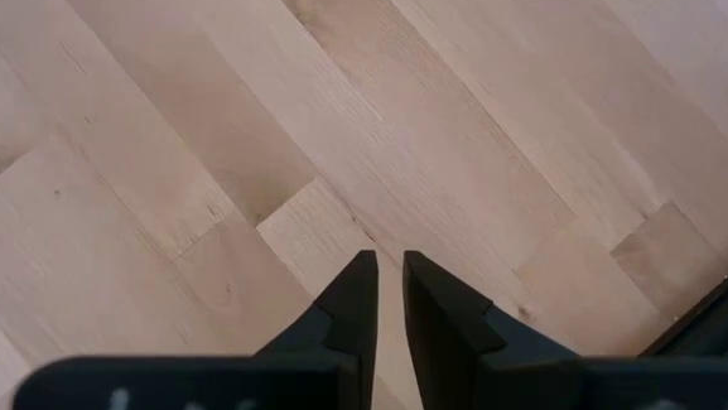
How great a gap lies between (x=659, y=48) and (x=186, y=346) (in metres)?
0.314

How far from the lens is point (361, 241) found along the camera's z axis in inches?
8.83

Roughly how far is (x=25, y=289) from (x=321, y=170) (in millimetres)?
171

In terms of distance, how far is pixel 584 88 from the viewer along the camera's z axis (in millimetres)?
231

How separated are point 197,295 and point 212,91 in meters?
0.112

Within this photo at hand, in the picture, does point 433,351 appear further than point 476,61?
No

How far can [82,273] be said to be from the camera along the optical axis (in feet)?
0.710

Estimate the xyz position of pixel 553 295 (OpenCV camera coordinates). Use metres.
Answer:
(0.105, 0.050, 0.228)

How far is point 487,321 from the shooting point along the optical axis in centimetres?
6.6

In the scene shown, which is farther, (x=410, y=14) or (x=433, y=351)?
(x=410, y=14)

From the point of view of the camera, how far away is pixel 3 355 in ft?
0.698

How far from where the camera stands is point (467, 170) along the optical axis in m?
0.227

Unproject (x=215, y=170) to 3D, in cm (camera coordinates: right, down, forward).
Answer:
(-8.2, -1.9, 22.2)

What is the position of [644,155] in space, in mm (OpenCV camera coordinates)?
(159, -28, 232)

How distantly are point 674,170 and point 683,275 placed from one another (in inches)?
2.33

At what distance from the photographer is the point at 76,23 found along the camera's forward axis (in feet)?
0.722

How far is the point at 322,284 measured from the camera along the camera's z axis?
0.731 ft

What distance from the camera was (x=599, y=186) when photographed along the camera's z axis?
23.0 centimetres

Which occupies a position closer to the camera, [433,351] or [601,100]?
[433,351]

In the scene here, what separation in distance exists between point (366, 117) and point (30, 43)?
0.627ft

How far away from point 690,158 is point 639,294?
0.083 meters
